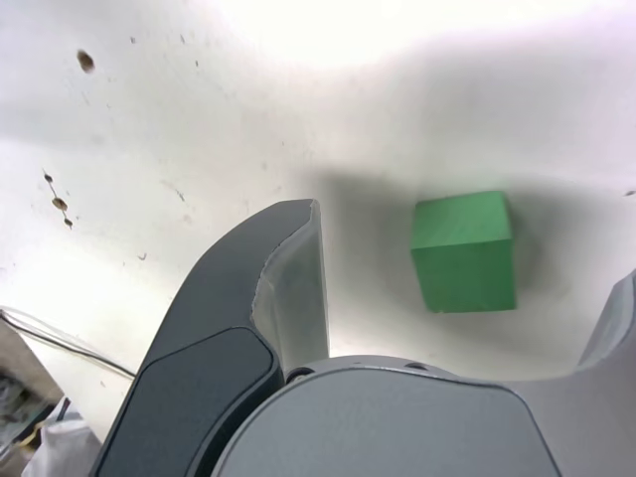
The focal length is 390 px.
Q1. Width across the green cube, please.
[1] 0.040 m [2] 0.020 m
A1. [1]

